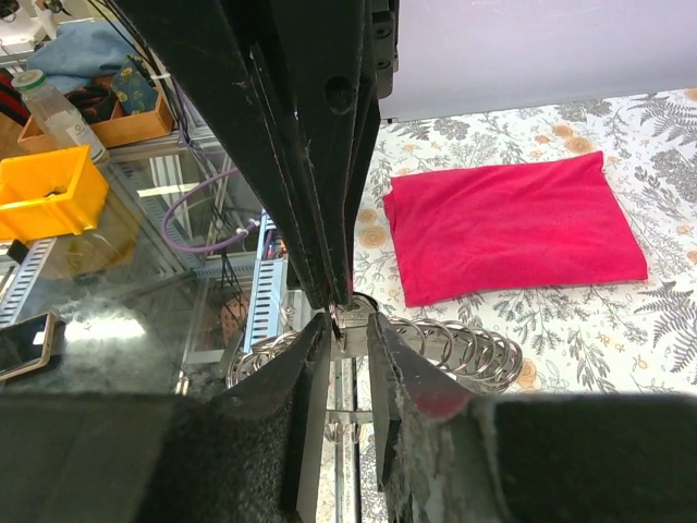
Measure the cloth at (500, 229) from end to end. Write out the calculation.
True size ≈ 29.3 cm
Edges: (394, 242), (622, 215)
Size in the image = sqrt((622 - 394)^2 + (242 - 215)^2) = 230 px
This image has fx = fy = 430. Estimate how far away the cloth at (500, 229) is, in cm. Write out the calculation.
Depth = focal length * true size / size in the image = 430 * 29.3 / 230 = 54.8 cm
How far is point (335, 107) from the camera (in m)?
0.111
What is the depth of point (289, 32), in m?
0.093
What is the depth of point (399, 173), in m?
0.660
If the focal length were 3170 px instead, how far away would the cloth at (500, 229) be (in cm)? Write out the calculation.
Depth = focal length * true size / size in the image = 3170 * 29.3 / 230 = 403.8 cm
